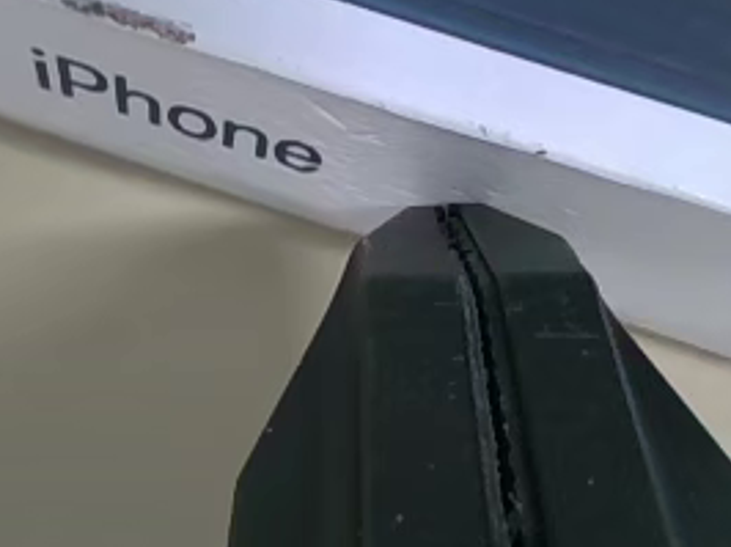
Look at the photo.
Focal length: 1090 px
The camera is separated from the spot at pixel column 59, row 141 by 0.125 m.
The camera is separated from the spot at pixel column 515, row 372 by 0.070 m.
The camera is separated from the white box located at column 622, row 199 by 0.089 m.
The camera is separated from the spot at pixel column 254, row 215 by 0.125 m.
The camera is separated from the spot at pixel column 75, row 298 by 0.119 m.
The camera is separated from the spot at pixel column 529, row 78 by 0.088 m.
